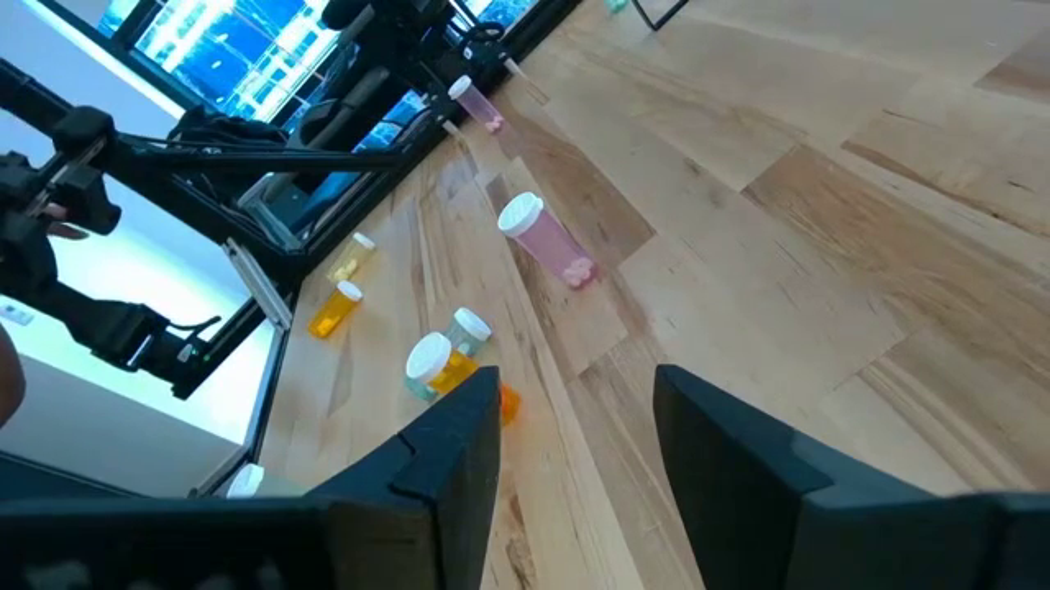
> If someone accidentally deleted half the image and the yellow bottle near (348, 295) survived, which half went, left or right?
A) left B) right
B
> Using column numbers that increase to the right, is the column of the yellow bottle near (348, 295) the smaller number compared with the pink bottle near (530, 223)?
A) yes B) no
A
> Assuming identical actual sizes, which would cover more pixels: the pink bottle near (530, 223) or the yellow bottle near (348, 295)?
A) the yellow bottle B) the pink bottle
B
